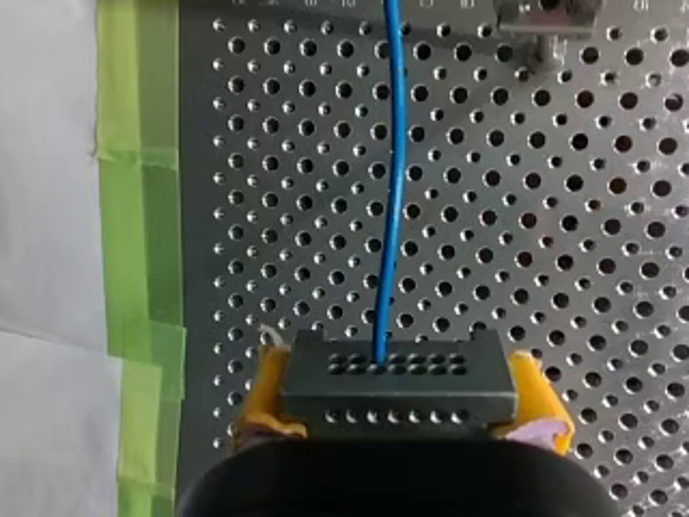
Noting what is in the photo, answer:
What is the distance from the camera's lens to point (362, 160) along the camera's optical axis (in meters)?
0.344

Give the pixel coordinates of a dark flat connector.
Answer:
(397, 390)

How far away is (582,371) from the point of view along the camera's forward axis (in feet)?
1.080

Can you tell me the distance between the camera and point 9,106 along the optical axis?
399 millimetres

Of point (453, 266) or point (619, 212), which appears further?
point (453, 266)

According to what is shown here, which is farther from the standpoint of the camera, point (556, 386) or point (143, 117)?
point (143, 117)

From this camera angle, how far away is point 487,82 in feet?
1.048

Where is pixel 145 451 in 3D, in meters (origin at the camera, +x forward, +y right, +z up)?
(0.415, -0.125, -0.121)

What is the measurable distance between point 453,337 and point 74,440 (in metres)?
0.261

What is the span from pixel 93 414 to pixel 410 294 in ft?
0.732

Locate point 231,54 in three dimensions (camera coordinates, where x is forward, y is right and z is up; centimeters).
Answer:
(35.4, -6.0, 10.8)

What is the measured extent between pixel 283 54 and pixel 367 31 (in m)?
0.047

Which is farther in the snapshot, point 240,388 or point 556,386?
point 240,388

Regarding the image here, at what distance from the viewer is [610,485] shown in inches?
13.15

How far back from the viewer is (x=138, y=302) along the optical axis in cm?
39.7

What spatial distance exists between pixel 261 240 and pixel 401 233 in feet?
0.263

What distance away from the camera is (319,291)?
366 mm

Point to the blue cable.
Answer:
(392, 194)

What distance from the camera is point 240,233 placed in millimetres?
374
